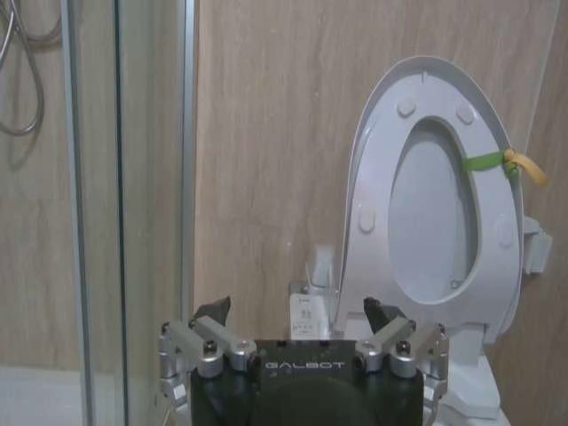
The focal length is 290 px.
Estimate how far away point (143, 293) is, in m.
0.676
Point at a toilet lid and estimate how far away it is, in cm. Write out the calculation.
Pixel: (432, 243)
Edge pixels: (347, 190), (521, 204)
Size in the image = √((521 − 347)² + (204 − 190)²) = 175 px
Physical size ≈ 37.1 cm
Distance from the camera = focal length × physical size ÷ size in the image = 290 × 37.1 ÷ 175 = 61.5 cm
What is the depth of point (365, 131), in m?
0.611
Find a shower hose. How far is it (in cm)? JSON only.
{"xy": [32, 42], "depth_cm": 80.7}
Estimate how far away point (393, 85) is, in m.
0.631
